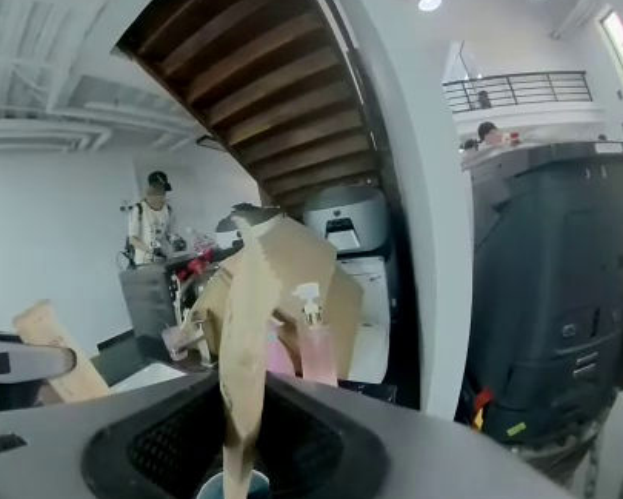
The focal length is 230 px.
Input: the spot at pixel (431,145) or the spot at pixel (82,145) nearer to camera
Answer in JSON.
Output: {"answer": "spot at pixel (431,145)"}
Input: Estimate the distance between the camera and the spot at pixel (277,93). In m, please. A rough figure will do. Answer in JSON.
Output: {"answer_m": 1.7}
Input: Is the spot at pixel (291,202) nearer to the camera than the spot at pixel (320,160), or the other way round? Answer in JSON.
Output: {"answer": "spot at pixel (320,160)"}
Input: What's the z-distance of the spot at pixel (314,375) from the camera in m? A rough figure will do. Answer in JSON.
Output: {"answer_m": 0.4}
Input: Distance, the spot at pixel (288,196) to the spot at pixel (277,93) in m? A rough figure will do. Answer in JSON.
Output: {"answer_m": 1.3}
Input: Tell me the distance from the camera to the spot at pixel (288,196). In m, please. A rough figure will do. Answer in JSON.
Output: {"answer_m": 2.8}
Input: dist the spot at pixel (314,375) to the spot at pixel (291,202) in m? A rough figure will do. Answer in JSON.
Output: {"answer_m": 2.6}
